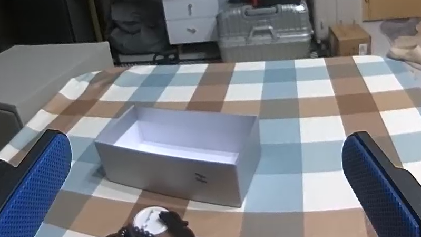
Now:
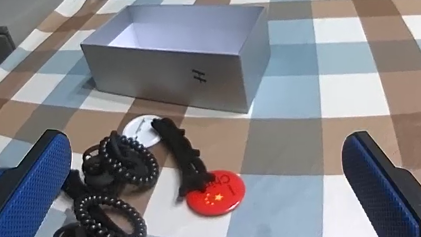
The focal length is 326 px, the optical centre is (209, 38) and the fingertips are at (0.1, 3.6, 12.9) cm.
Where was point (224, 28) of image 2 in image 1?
[221, 134]
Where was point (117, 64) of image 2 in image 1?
[126, 161]
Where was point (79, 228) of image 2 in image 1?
out of view
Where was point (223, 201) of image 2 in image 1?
out of view
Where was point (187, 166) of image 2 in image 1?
out of view
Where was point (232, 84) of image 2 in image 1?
[229, 185]
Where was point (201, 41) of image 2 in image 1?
[201, 145]
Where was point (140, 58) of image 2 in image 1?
[148, 159]
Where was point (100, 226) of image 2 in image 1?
out of view
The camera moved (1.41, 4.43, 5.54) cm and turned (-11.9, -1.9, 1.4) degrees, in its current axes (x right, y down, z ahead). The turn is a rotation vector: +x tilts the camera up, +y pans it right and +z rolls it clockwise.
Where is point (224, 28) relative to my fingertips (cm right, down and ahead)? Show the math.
Match in image 1: (221, 134)
Lens distortion: small
Without the rotation = (221, 134) rotated by (11.9, 1.9, -1.4) degrees = (233, 63)
Shift in y = 63 - 28 = 35 px
Pixels from centre = 63 - 38 = 25 px
Depth = (focal length * move down - pixels from centre * move ahead) / shift = (326 * 4.43 - 25 * 5.54) / 35 = (1444.18 - 138.5) / 35 = 1305.68 / 35 = 37.3 cm
Right of the camera = (x - centre x) * depth / focal length = (224 - 209) * 37.3 / 326 = 1.7 cm
Down from the camera = (y - centre y) * depth / focal length = (28 - 38) * 37.3 / 326 = -1.1 cm
Offset = (right, down, depth) - fingertips = (1.7, -1.1, 37.3) - (0.1, 3.6, 12.9) = (1.6, -4.7, 24.4) cm
Between the fingers? no
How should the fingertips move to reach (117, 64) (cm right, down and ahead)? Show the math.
Match in image 1: (126, 161)
Lens distortion: too large to triangulate
Depth: about 32.4 cm
Right of the camera: about -9.4 cm
Down from the camera: about 2.7 cm
Offset = (right, down, depth) - fingertips = (-9.4, 2.7, 32.4) - (0.1, 3.6, 12.9) = (-9.5, -0.9, 19.5) cm
Between the fingers? no
